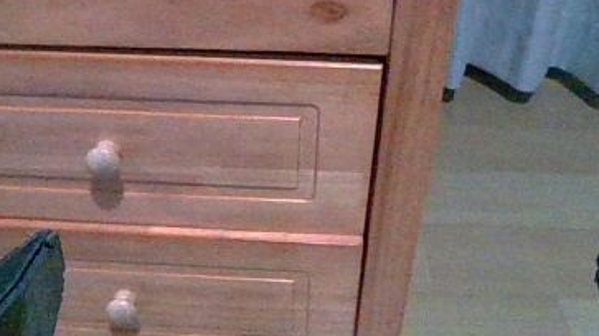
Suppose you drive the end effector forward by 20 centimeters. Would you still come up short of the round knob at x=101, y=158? yep
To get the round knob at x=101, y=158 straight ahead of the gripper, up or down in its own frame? down
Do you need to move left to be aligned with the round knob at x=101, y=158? yep
